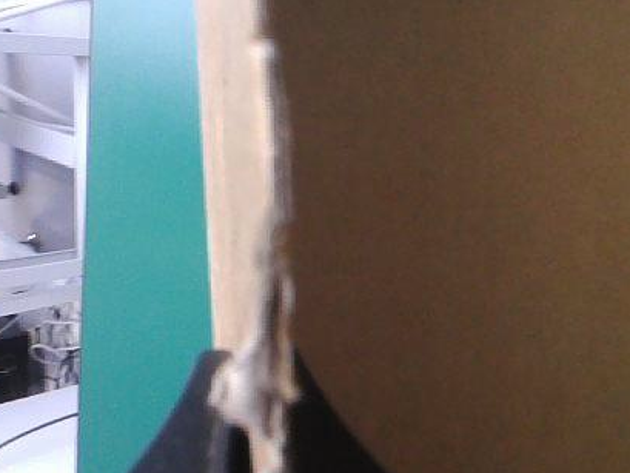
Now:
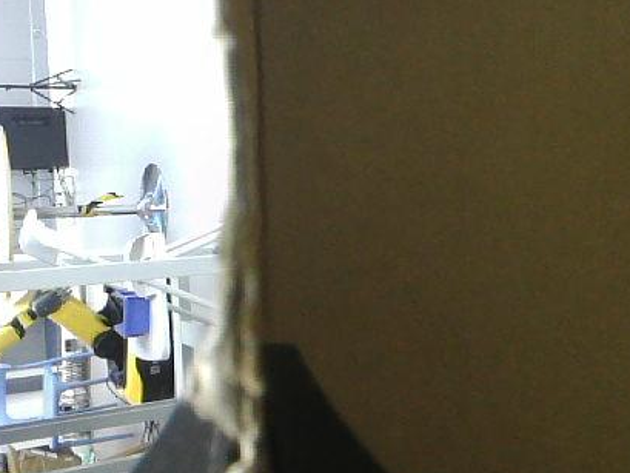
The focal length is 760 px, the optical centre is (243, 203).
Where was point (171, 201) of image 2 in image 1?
out of view
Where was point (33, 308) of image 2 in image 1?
out of view
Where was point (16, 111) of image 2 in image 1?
out of view
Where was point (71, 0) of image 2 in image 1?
out of view
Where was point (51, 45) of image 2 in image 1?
out of view
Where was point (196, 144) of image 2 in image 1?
out of view
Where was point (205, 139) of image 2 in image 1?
out of view
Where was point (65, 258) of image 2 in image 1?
out of view
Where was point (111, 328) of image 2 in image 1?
out of view
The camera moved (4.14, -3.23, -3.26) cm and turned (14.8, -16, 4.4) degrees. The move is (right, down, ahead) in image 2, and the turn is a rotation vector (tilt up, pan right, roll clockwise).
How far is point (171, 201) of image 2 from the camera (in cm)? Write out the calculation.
In image 1: out of view, so can't triangulate
Estimated depth ≈ 361.6 cm
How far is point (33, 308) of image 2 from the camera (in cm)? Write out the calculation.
In image 1: out of view, so can't triangulate
Estimated depth ≈ 360.8 cm
